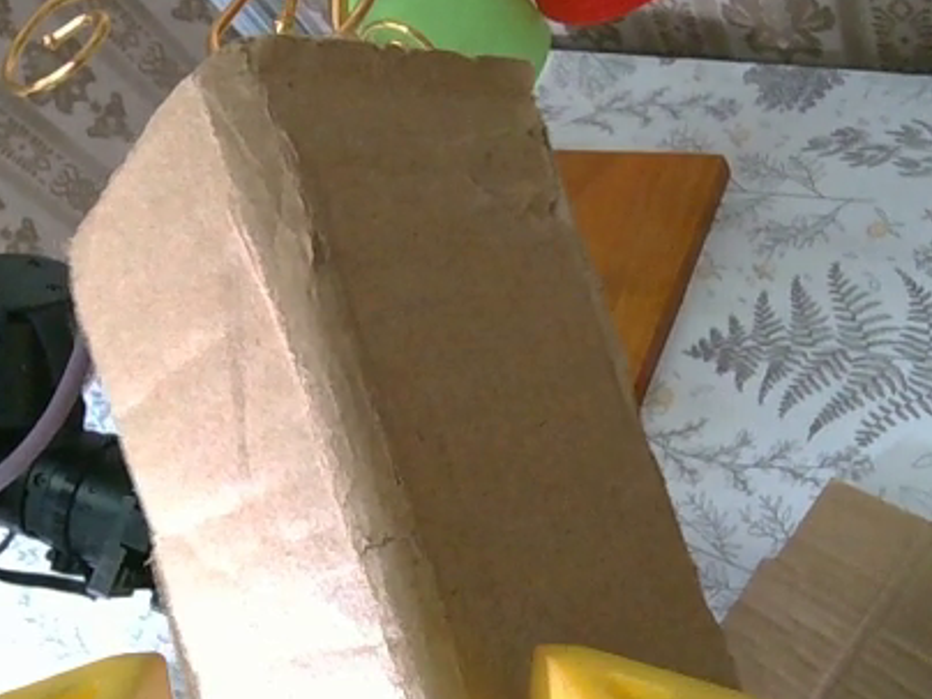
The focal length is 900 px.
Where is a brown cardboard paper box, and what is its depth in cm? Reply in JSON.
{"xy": [344, 324], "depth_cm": 9.9}
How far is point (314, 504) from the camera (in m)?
0.098
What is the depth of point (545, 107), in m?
0.654
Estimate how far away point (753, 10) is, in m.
0.552
